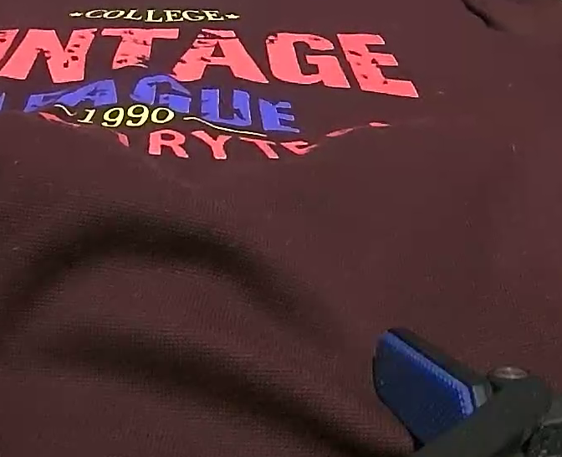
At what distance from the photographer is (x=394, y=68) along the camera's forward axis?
33.1 centimetres

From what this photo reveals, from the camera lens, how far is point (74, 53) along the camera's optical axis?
322 millimetres

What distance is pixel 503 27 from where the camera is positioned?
38.9 cm

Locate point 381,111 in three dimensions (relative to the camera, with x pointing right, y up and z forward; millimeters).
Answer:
(48, 54, 285)

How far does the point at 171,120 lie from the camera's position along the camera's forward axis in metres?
0.261

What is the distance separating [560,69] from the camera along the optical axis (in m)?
0.314

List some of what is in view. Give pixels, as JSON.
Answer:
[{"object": "dark maroon cotton T-shirt", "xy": [171, 197]}]

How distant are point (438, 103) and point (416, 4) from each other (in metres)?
0.172

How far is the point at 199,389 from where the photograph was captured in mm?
127

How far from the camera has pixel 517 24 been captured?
38.7 cm

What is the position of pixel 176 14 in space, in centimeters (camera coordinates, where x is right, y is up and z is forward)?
(-6.6, 13.8, 38.1)

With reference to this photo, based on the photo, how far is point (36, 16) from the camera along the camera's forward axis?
37.4 cm
